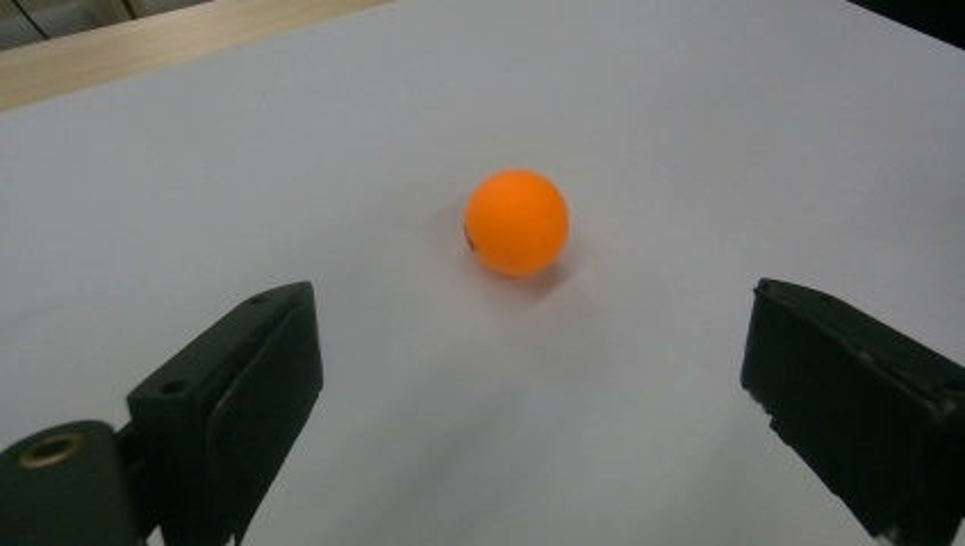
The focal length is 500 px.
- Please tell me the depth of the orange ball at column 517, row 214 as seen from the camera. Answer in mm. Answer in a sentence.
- In this image, the depth of the orange ball at column 517, row 214 is roughly 175 millimetres.
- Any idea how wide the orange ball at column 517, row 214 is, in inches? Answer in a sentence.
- For the orange ball at column 517, row 214, the width is 1.5 inches.
